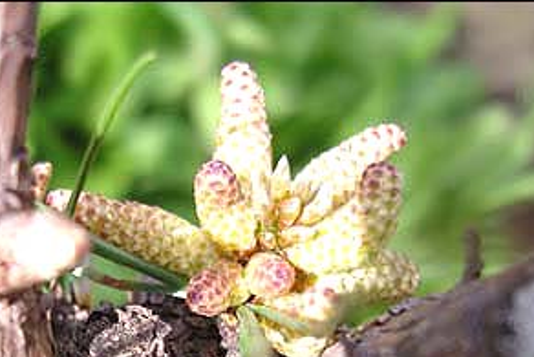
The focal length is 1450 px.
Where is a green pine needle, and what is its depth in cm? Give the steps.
Location: (105, 127)
Opposite edges: (66, 213), (145, 54)
Size in the image = √((145 − 66)² + (213 − 54)²) = 178 px
Real size ≈ 2.2 cm
Depth = focal length × real size ÷ size in the image = 1450 × 2.2 ÷ 178 = 17.9 cm
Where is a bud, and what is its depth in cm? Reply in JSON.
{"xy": [216, 288], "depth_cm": 20.0}
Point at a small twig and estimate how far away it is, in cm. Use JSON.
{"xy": [472, 257], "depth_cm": 19.6}
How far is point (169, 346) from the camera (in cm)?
21.6
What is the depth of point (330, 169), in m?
0.209
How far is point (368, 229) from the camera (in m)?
0.198
